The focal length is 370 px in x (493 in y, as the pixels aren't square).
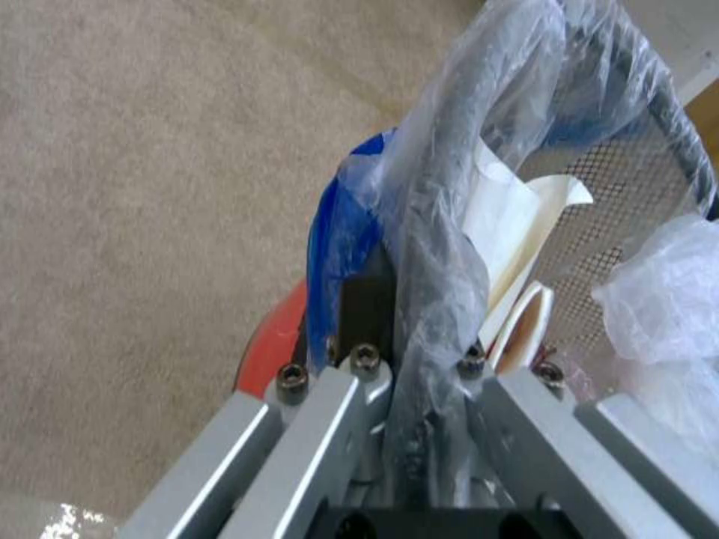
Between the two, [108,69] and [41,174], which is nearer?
[41,174]

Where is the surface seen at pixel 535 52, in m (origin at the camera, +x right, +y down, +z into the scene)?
(0.064, -0.058, 0.134)

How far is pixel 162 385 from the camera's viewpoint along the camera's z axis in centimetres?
40.4

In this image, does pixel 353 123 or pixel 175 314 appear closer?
pixel 175 314

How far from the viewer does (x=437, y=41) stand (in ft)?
2.97

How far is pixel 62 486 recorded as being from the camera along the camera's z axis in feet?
1.12

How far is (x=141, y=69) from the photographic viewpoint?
1.757 ft

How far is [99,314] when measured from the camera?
403mm

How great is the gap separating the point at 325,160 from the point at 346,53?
0.23m

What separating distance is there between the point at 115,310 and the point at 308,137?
0.35m

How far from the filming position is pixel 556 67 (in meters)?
0.14

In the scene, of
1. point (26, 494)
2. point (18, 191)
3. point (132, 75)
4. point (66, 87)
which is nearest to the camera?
point (26, 494)

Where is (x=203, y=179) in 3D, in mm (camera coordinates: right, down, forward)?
(-220, -91, 517)

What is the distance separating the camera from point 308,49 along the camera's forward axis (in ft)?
2.31

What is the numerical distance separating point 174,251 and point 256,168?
15.9 cm

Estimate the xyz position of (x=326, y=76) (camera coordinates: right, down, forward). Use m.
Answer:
(-0.062, -0.270, 0.700)

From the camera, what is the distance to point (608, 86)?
152 mm

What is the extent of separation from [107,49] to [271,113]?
23.7cm

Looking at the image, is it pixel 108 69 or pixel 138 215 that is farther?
pixel 108 69

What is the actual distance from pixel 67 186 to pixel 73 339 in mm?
148

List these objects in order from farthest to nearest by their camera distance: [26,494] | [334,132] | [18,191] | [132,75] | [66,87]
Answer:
[334,132]
[132,75]
[66,87]
[18,191]
[26,494]

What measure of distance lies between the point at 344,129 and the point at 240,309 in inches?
12.84

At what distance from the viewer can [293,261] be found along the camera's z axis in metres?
0.53
